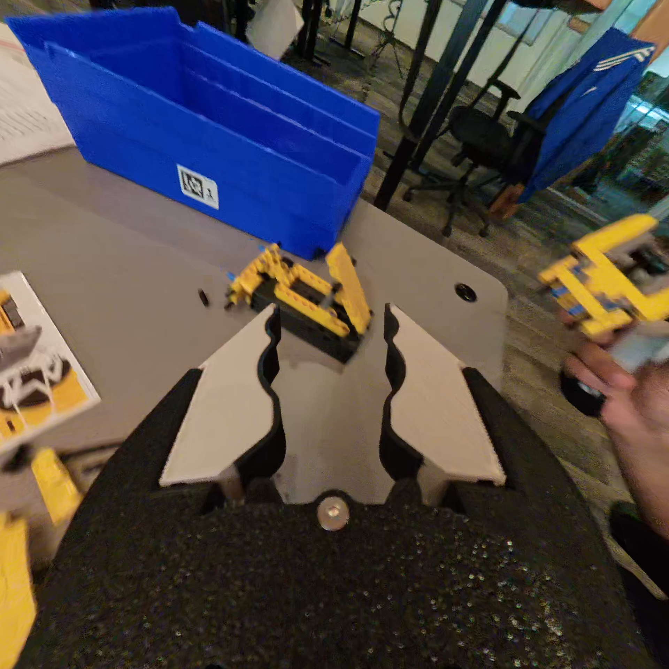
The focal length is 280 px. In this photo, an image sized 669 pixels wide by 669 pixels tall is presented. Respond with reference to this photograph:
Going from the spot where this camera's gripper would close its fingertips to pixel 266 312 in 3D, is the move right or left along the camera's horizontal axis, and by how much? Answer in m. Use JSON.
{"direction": "left", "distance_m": 0.030}

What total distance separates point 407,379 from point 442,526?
4.3cm

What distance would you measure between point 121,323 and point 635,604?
1.974ft

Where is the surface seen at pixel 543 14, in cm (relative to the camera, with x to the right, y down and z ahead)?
(315.1, -483.3, 423.4)

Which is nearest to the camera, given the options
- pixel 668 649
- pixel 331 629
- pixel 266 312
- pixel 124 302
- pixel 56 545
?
pixel 331 629

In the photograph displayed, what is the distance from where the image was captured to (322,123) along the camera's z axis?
1.250ft

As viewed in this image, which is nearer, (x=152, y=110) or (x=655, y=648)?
(x=152, y=110)

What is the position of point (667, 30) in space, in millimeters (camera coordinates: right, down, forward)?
(1735, -1588, 1464)

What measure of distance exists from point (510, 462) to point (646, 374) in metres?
0.307

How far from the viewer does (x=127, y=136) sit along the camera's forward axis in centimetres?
26.1

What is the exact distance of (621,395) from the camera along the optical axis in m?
0.269

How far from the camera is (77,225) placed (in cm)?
25.7

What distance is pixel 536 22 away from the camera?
4.326 meters

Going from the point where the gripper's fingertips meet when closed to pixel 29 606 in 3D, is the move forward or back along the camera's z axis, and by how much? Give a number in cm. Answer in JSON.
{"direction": "back", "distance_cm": 2.6}

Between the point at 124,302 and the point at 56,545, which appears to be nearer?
the point at 56,545

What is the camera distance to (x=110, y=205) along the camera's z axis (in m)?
0.281

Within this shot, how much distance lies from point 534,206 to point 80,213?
11.845 ft

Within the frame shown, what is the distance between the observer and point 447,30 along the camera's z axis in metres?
4.788

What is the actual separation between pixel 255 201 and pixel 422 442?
0.278 meters

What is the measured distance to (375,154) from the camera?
2331 millimetres

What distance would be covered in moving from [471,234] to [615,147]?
4.070 m

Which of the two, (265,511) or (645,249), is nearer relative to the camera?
(265,511)

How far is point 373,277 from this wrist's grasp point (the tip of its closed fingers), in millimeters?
206

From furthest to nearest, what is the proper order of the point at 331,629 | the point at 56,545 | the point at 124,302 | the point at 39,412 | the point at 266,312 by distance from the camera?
the point at 124,302 → the point at 39,412 → the point at 56,545 → the point at 266,312 → the point at 331,629

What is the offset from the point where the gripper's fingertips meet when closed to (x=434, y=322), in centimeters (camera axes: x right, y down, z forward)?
(11.9, 0.0, 18.3)

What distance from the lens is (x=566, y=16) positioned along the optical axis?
4120 millimetres

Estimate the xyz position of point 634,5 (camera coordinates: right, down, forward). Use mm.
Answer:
(2999, -3284, 2804)
